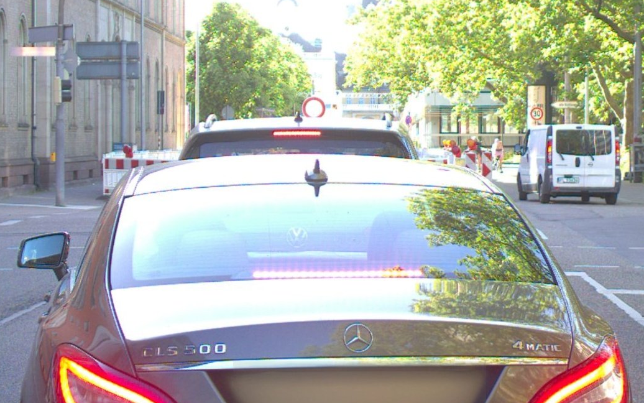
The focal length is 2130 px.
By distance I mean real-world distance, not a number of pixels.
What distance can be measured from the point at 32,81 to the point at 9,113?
3.50 m

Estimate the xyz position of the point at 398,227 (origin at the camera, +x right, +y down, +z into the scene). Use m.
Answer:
(0.28, 0.09, 7.68)

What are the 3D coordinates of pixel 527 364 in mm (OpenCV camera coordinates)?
(554, 438, 5743)

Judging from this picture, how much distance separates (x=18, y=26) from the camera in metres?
52.9

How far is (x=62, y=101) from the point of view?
57.0 meters

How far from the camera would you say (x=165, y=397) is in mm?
5698

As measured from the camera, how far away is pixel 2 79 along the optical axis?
50.2 metres

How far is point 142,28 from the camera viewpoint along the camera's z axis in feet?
241

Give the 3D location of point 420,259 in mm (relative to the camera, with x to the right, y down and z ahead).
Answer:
(311, 182, 6720)

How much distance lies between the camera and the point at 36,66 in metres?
54.3

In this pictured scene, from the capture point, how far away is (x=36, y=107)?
5429cm

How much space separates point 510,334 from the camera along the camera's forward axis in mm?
5839

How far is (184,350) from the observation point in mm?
5746
